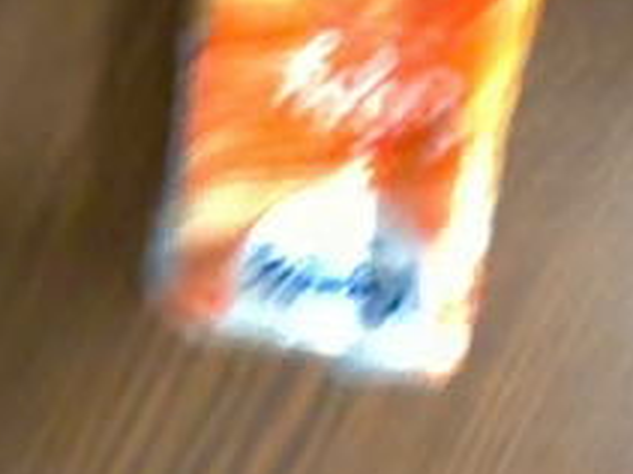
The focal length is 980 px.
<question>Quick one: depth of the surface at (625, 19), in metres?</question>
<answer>0.181</answer>
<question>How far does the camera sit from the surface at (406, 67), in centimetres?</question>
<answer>15.6</answer>
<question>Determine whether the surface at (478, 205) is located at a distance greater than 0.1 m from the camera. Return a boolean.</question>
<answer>True</answer>
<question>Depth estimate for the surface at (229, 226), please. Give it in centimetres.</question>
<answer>16.2</answer>
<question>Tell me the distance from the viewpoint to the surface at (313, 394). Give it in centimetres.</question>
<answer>18.8</answer>
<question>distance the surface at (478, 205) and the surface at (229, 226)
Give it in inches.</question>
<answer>1.6</answer>
